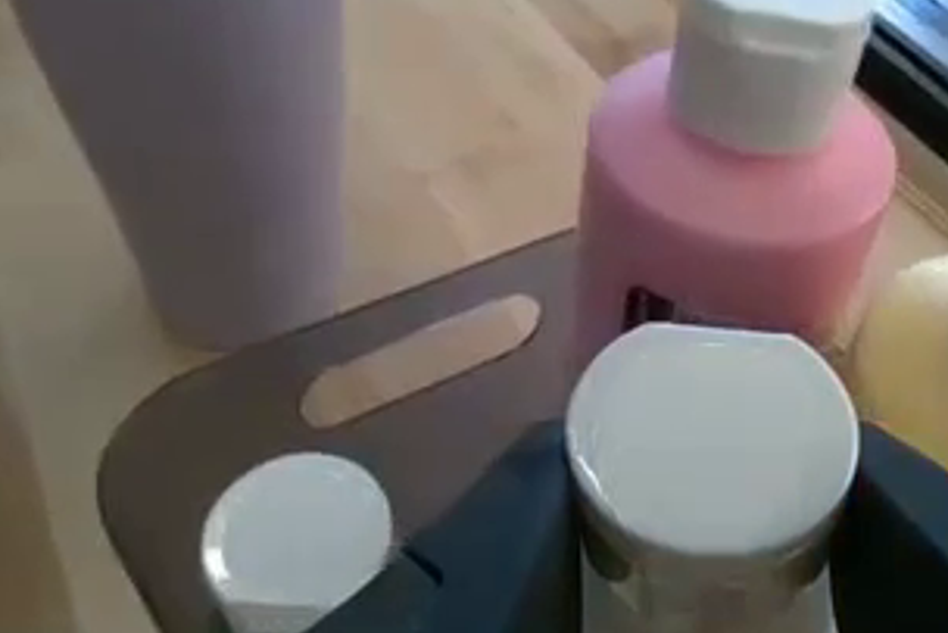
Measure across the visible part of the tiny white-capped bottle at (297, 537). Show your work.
True size: about 2.7 cm
Opposite edges: (209, 591), (382, 487)
Size in pixels = sqrt((382 - 209)^2 + (591 - 487)^2) = 202 px
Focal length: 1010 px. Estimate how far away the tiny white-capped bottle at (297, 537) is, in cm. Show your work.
Depth = focal length * true size / size in pixels = 1010 * 2.7 / 202 = 13.5 cm
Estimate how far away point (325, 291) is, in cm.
29.6
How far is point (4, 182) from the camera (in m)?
0.328
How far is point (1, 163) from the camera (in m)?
0.333
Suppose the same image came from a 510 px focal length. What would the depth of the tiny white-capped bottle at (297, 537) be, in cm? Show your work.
Depth = focal length * true size / size in pixels = 510 * 2.7 / 202 = 6.8 cm
